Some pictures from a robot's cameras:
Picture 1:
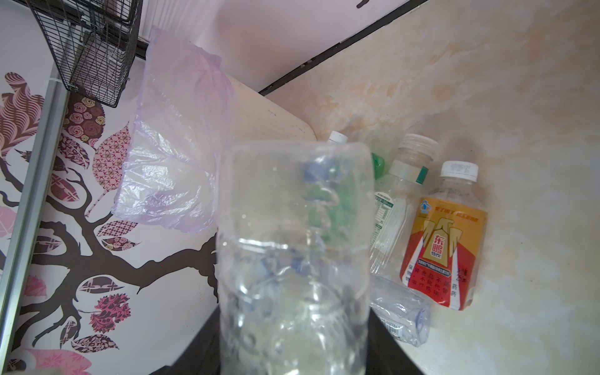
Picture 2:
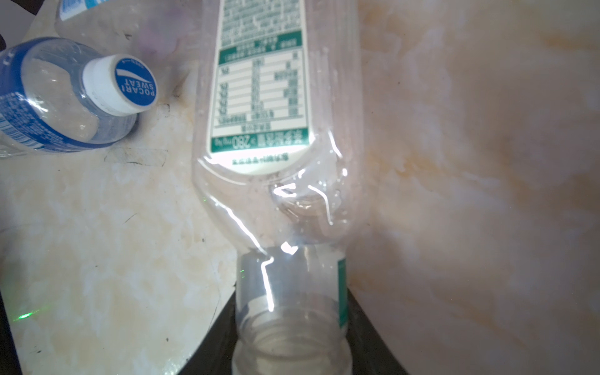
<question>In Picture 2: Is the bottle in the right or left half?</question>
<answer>left</answer>
